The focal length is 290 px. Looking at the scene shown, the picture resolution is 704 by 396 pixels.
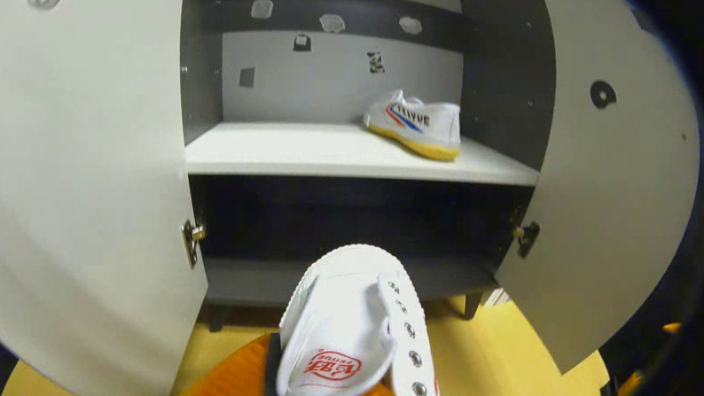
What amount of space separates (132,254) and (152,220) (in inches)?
1.62

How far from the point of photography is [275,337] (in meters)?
0.120

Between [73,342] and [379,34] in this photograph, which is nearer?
[73,342]

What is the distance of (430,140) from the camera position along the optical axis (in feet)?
1.075

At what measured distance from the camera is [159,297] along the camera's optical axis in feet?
0.625

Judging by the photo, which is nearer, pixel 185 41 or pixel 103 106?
pixel 103 106

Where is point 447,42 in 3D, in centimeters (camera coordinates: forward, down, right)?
(49.3, -36.3, 22.4)

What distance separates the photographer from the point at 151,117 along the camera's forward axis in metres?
0.172

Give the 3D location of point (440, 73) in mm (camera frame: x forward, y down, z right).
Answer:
(524, -290, 199)

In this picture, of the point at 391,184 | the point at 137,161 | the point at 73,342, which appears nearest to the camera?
the point at 73,342

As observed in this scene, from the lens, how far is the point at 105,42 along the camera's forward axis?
93mm

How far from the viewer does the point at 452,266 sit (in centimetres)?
44.6

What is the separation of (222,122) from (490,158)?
1.548 feet

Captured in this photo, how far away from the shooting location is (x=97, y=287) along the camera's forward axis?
10.9 centimetres

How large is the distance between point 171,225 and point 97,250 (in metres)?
0.113

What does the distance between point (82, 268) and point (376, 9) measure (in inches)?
24.28

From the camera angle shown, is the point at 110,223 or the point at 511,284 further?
the point at 511,284

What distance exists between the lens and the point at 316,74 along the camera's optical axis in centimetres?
48.8

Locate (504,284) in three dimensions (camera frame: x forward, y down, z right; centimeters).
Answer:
(39.6, 15.3, 25.7)

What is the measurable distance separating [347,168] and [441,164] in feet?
0.386

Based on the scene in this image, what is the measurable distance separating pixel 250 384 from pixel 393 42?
23.51 inches

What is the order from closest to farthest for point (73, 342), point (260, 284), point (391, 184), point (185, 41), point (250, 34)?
point (73, 342) < point (185, 41) < point (260, 284) < point (250, 34) < point (391, 184)

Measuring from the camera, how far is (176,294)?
22.8 cm
